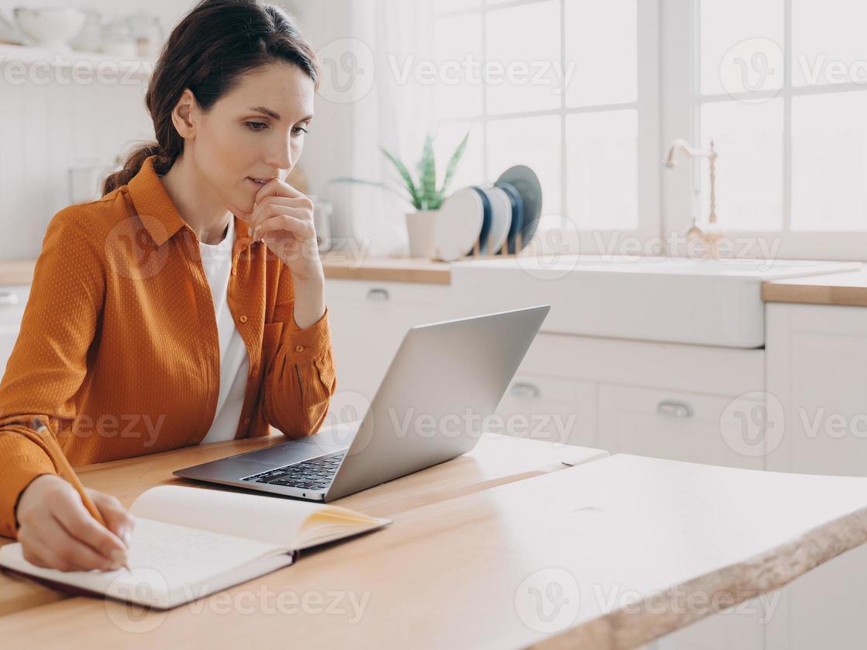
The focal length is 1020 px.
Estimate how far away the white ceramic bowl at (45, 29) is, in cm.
318.6
